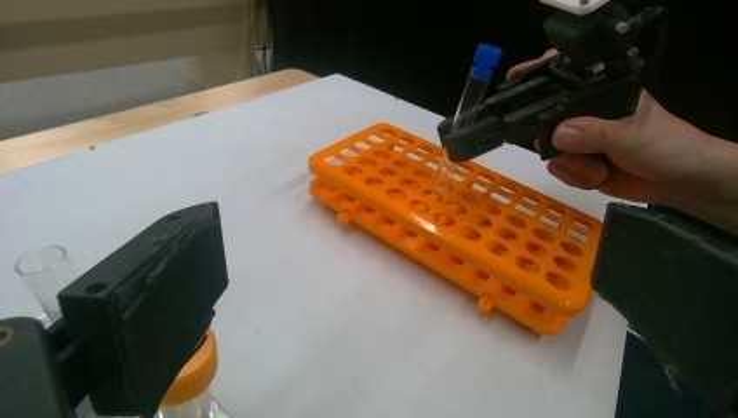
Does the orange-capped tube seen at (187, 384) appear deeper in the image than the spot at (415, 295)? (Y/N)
N
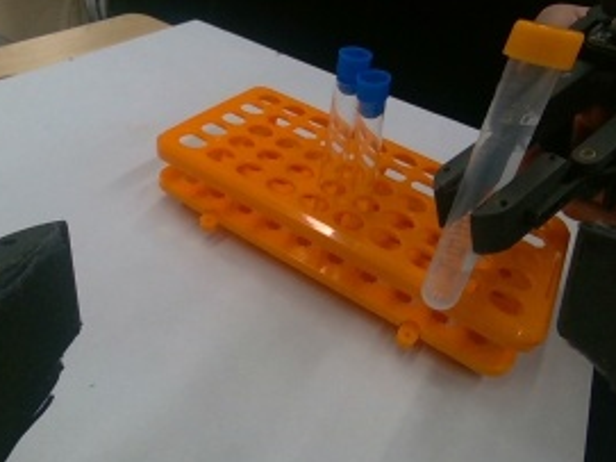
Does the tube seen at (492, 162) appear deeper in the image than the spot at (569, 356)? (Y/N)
N
